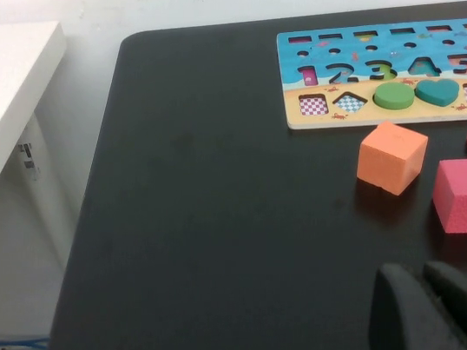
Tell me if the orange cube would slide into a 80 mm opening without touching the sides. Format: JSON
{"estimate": true}
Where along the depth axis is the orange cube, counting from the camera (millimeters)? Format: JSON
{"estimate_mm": 382}
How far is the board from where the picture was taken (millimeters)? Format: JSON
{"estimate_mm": 531}
